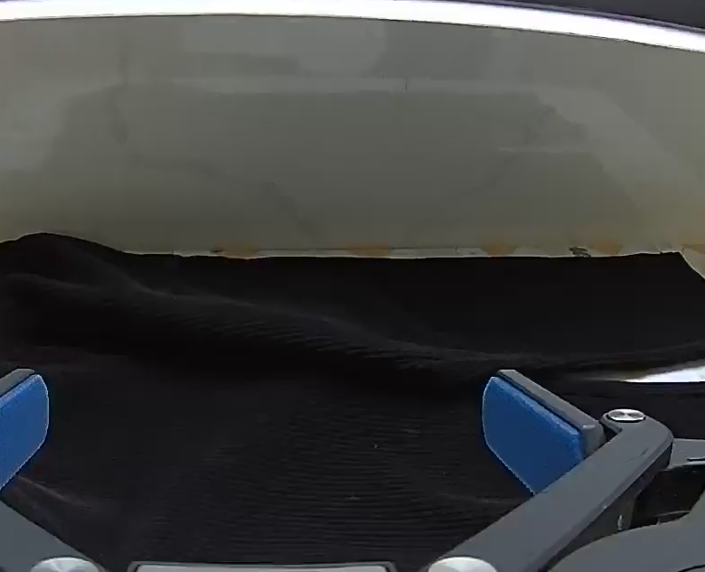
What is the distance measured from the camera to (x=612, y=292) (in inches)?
26.08

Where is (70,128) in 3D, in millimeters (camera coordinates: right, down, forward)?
(-271, -149, 595)

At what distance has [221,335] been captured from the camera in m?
0.545

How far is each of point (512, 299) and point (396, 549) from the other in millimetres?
302

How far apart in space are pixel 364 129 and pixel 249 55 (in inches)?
5.22

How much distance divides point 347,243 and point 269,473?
310 millimetres

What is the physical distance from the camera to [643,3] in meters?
0.637

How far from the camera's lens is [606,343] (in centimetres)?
59.8

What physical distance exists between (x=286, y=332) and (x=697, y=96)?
0.488 metres

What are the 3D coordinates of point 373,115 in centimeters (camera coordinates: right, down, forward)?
(2.2, -16.2, 62.6)

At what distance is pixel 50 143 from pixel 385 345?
0.376 m

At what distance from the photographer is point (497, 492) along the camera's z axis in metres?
0.454

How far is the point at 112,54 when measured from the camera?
55.9cm

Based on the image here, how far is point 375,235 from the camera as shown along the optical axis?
27.92 inches

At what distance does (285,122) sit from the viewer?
621 mm

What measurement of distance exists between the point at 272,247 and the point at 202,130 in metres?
0.150

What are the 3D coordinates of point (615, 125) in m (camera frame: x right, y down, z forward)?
(0.275, -0.158, 0.640)

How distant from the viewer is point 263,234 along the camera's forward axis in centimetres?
69.2
